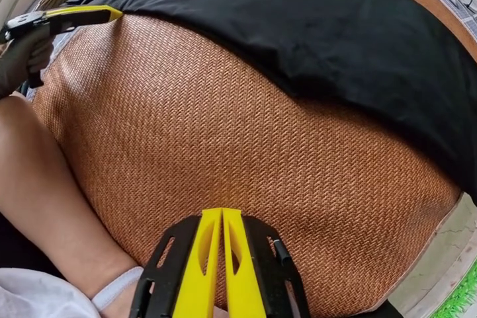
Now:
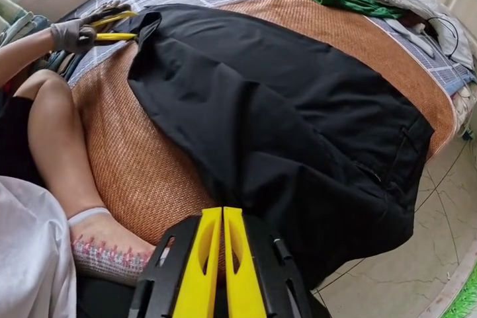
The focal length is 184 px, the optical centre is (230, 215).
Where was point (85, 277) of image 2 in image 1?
out of view
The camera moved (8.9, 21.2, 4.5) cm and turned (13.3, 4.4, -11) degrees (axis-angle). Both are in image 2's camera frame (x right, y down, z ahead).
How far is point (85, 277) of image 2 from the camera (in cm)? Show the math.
Same point in image 1: out of view, so can't triangulate
Depth by eye ≈ 31.0 cm
